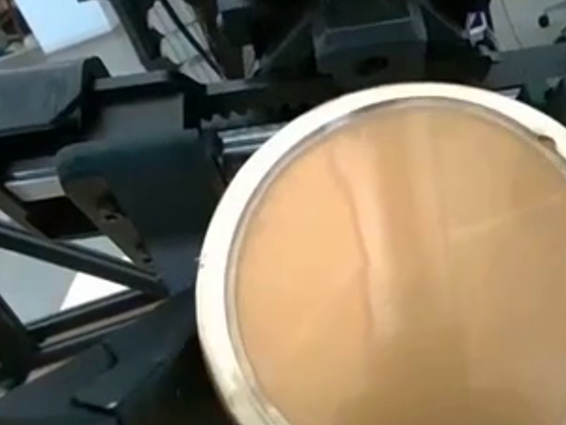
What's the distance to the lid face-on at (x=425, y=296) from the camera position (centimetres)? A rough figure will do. The camera is 8 cm from the lid face-on at (x=425, y=296).
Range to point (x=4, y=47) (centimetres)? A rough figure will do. It's 515 cm away.
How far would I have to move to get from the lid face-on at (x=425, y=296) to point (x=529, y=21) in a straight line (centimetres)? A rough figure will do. It comes to 348 cm.
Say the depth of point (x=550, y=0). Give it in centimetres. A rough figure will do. Roughly 322 cm.
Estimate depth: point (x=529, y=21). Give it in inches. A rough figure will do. About 123 in.
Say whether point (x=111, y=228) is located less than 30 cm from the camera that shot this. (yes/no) yes
